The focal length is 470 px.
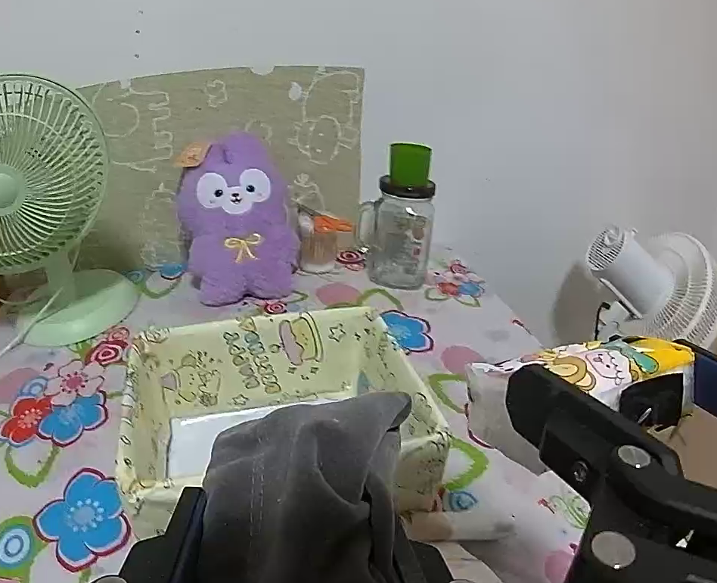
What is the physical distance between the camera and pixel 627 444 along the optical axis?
0.265ft

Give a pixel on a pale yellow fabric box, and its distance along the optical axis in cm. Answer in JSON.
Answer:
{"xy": [269, 355], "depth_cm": 36.8}

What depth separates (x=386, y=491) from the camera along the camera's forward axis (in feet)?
0.292

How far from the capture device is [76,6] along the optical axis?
0.445m

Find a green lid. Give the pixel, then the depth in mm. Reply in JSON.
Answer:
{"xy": [411, 164], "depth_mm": 561}

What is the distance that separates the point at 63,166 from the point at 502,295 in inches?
29.64

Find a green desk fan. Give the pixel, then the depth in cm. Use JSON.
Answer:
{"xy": [8, 200], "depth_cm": 33.9}

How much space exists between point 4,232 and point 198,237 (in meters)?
0.240

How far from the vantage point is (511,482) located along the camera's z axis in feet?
1.151

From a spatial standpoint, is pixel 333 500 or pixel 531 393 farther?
pixel 531 393

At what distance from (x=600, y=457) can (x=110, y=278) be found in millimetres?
628

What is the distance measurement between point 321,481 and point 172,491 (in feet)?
0.547

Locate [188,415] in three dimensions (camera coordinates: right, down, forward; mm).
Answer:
(-143, 103, 365)

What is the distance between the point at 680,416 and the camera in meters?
0.126

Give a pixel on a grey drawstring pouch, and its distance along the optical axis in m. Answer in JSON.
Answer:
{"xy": [299, 510], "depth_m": 0.078}

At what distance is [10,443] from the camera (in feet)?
1.066

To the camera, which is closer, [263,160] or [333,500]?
[333,500]

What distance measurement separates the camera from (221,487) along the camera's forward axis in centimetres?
8.9

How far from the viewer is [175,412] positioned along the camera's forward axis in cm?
36.1

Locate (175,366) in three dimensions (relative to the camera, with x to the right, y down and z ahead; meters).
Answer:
(-0.143, 0.057, 0.343)

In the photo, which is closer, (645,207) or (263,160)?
(263,160)

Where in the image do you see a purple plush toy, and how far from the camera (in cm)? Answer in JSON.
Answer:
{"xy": [239, 222], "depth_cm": 54.5}
